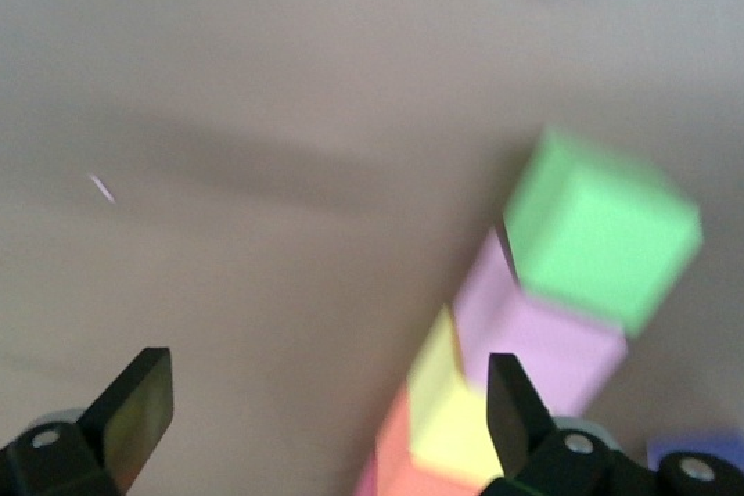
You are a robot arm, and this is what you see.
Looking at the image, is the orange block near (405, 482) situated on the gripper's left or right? right
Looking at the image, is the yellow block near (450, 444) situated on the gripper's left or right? right
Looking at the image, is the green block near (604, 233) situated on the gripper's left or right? right
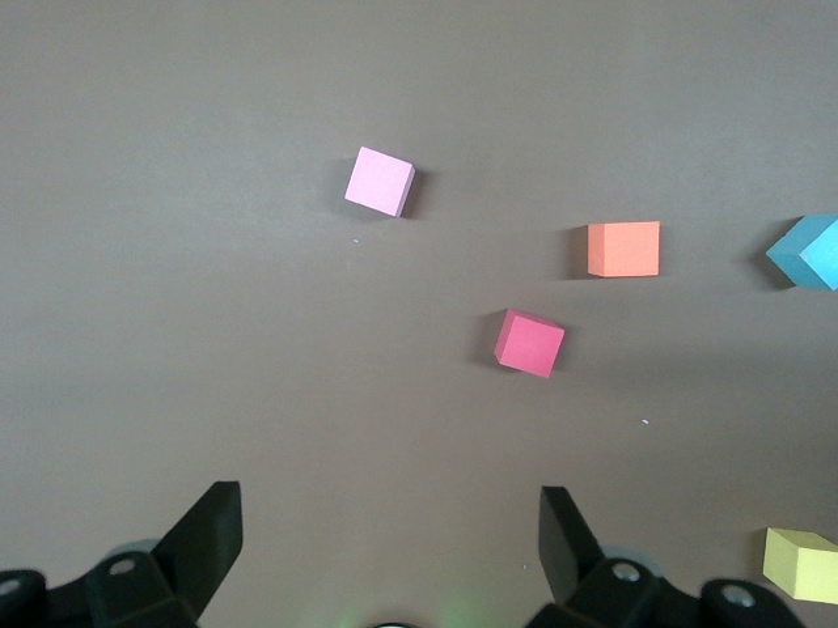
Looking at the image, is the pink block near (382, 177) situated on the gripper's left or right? left
